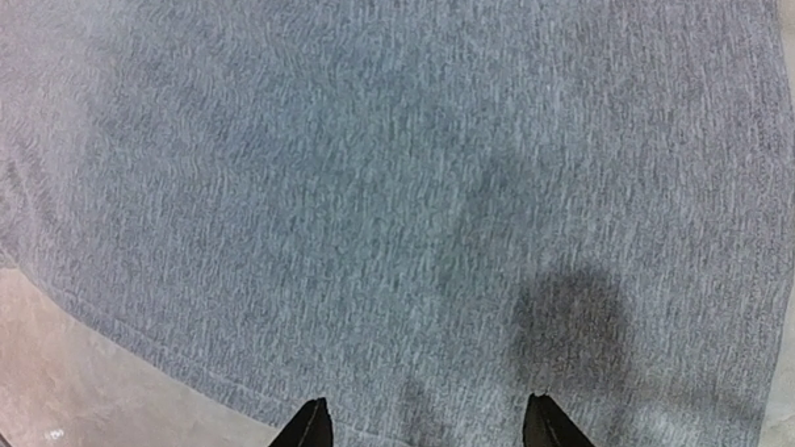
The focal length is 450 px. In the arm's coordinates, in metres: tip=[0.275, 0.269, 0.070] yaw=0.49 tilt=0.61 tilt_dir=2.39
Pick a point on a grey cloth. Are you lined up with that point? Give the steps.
Grey cloth: at (422, 153)
Spot straight below the gripper: (465, 362)
Error right in the image ~ -0.014 m
Error up in the image ~ 0.076 m
Image right, in the arm's axes = (cos(yaw), sin(yaw)) = (cos(0.49), sin(0.49)) = (0.882, 0.471)
Image up, in the arm's axes = (-sin(yaw), cos(yaw)) = (-0.471, 0.882)
Move = error right * image right + error up * image up = -0.014 * (0.882, 0.471) + 0.076 * (-0.471, 0.882) = (-0.048, 0.060) m
Target = tip + move = (0.275, 0.269) + (-0.048, 0.060) = (0.227, 0.329) m
Distance to move = sqrt((-0.048)**2 + 0.060**2) = 0.077 m
Lined up (within 0.02 m)? 0.077 >= 0.02, so no
